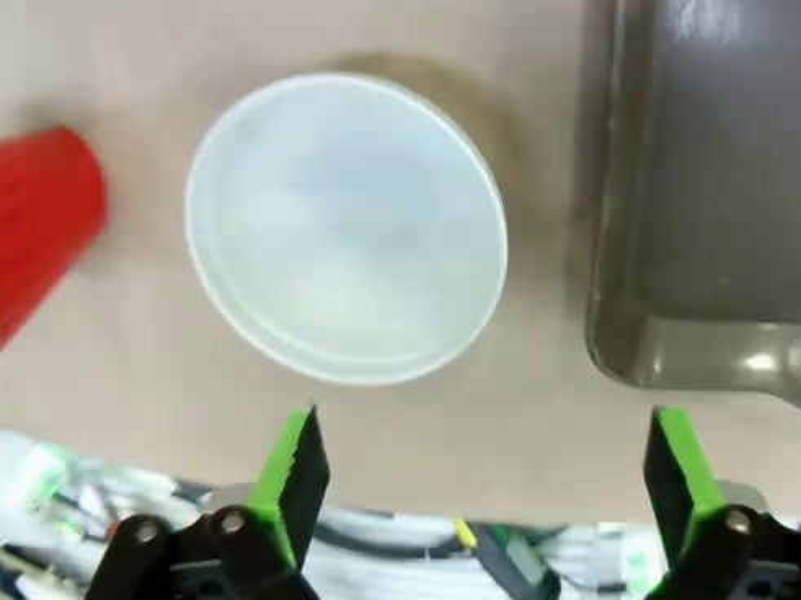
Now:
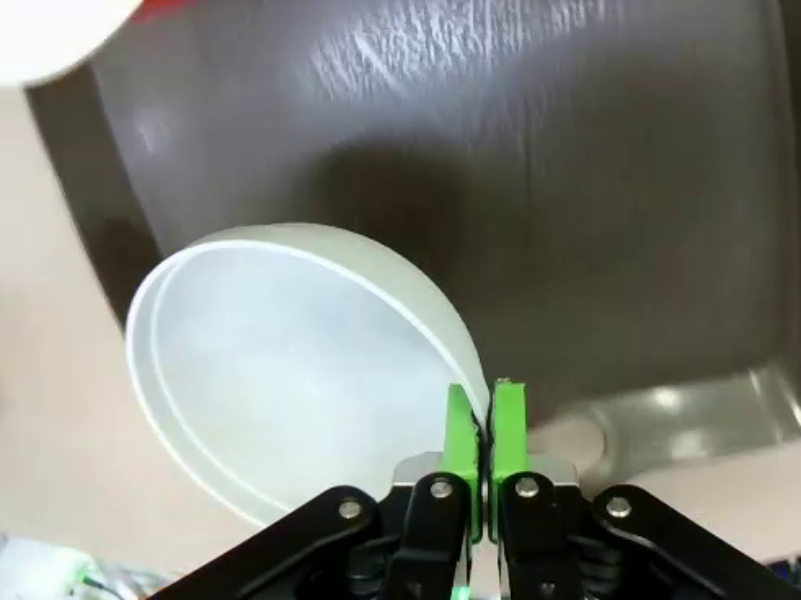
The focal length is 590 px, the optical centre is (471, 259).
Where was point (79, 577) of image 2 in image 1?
[47, 491]
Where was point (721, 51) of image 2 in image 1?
out of view
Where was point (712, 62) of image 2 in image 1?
out of view
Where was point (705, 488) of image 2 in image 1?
out of view
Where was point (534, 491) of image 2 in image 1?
on the gripper
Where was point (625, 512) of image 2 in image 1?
on the gripper
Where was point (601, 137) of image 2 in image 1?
out of view
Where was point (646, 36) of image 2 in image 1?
out of view
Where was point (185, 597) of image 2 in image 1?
on the gripper
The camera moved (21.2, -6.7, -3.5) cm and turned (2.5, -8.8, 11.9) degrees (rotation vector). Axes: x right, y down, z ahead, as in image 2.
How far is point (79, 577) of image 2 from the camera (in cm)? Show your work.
In image 1: (47, 491)
Lens distortion: too large to triangulate
Depth ≈ 61.7 cm
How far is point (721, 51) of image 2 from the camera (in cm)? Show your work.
In image 1: out of view, so can't triangulate
Depth ≈ 16.8 cm
